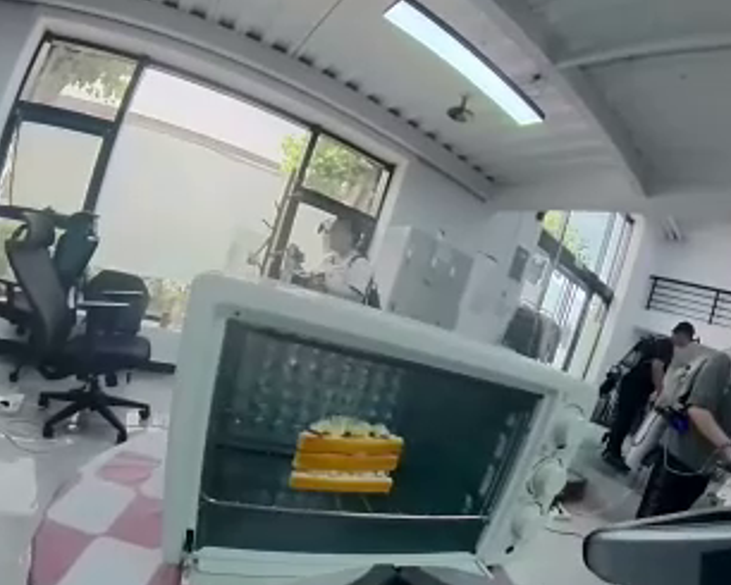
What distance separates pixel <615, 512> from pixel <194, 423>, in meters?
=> Roughly 3.272 m
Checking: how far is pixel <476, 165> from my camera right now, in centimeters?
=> Roughly 399.9 cm
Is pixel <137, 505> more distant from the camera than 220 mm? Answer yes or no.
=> Yes
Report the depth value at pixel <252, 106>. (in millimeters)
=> Roughly 3192 mm
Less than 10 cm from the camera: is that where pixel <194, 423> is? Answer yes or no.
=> No
